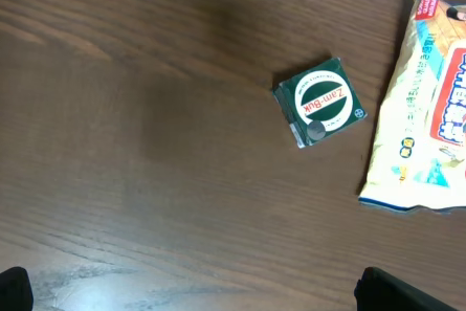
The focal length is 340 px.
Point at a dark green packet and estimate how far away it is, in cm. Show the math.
Location: (315, 96)
Edge pixels: (287, 118), (351, 86)
Size in the image = √((351 - 287)² + (118 - 86)²) = 72 px
True size ≈ 6.4 cm
Depth = focal length × true size / size in the image = 340 × 6.4 / 72 = 30.2 cm
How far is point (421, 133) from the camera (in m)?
0.298
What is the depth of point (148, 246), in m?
0.303
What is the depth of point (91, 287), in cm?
29.6
